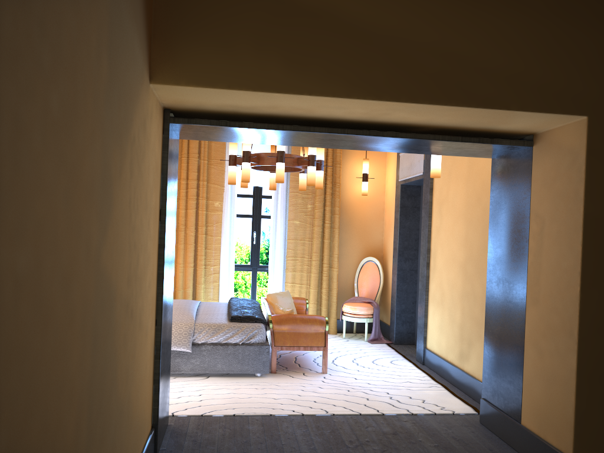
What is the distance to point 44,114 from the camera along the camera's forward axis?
1.26 metres

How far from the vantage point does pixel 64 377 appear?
1493 mm

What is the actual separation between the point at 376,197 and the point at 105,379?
622 cm

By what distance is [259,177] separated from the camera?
781 cm

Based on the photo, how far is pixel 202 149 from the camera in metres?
7.29

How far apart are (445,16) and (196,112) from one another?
62.8 inches

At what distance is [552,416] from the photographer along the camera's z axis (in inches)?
128

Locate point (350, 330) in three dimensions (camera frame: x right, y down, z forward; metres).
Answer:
(0.72, 1.38, 7.78)

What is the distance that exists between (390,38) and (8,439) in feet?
8.50

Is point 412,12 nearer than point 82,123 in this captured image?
No

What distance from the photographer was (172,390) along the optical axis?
4643 mm

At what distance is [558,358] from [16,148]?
319 cm

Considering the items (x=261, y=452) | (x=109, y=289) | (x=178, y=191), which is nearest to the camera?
(x=109, y=289)

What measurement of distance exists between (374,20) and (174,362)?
362 centimetres

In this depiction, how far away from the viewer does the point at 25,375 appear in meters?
1.20

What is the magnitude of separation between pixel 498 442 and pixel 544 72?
8.36ft

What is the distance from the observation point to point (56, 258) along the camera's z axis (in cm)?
138

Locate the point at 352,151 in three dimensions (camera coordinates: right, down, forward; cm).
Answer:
(75, -128, 777)

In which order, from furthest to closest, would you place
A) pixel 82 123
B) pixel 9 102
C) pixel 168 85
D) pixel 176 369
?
pixel 176 369 > pixel 168 85 > pixel 82 123 > pixel 9 102

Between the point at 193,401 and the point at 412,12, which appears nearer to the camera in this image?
the point at 412,12

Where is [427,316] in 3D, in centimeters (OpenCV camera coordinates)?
(144, 90, 599)

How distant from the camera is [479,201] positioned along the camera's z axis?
4823 mm

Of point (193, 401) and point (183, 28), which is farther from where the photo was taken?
point (193, 401)
